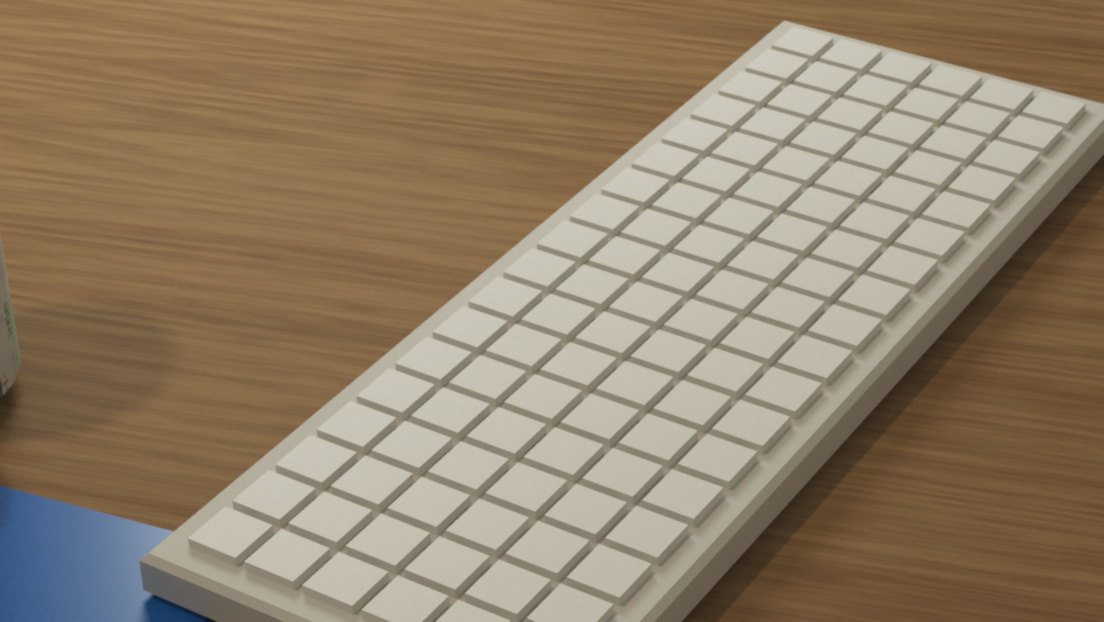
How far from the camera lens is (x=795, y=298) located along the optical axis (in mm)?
790

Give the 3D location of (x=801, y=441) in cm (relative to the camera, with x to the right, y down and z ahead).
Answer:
(7.0, 3.6, 73.5)

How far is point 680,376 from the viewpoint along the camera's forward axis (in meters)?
0.76

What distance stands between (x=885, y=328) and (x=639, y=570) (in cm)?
13.7

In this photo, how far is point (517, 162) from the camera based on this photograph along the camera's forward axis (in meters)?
0.90

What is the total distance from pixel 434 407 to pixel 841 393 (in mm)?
116

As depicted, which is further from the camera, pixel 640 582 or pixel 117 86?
pixel 117 86

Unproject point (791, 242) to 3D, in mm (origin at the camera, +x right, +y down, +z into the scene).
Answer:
(74, -21, 816)

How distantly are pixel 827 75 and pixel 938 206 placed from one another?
92 mm

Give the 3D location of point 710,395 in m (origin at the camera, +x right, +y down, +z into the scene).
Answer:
(0.045, 0.024, 0.749)

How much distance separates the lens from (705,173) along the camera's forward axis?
0.85m

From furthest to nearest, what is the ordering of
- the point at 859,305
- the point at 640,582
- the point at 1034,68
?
1. the point at 1034,68
2. the point at 859,305
3. the point at 640,582

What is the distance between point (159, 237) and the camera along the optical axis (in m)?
0.86

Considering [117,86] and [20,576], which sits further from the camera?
[117,86]

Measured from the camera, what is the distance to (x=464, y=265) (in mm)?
845

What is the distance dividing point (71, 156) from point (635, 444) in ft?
0.90

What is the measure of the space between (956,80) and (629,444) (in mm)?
236

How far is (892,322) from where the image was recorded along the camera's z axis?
78.3cm

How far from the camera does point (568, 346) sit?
771mm

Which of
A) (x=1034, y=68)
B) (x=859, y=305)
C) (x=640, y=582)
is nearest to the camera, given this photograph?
(x=640, y=582)

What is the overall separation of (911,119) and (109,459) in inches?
11.56

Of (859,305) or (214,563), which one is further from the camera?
(859,305)

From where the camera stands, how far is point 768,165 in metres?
0.86
